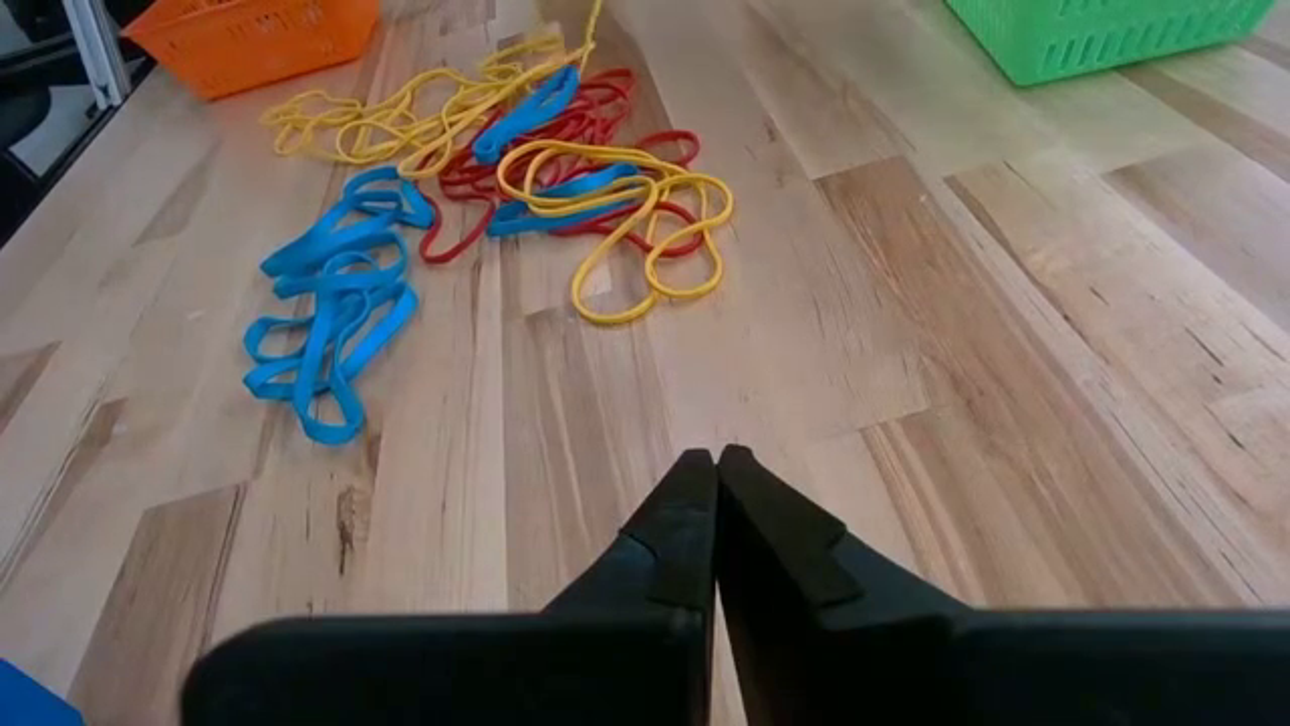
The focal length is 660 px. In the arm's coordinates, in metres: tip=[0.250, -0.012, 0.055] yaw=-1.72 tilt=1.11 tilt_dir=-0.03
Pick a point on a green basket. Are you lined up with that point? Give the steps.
Green basket: at (1051, 39)
Going straight down, the gripper lands at: (762, 625)
Gap right in the picture ≈ 0.136 m
Gap up in the picture ≈ 0.205 m
Picture right, in the arm's axes = (cos(yaw), sin(yaw)) = (cos(-1.72), sin(-1.72)) = (-0.149, -0.989)
Picture up, in the arm's axes = (-sin(yaw), cos(yaw)) = (0.989, -0.149)
Move = gap right × picture right + gap up × picture up = 0.136 × (-0.149, -0.989) + 0.205 × (0.989, -0.149) = (0.182, -0.165) m
Goal = tip + move = (0.250, -0.012) + (0.182, -0.165) = (0.432, -0.177) m
Length of the move = √(0.182² + (-0.165)²) = 0.246 m
Lined up (within 0.02 m)? 0.246 ≥ 0.02, so no
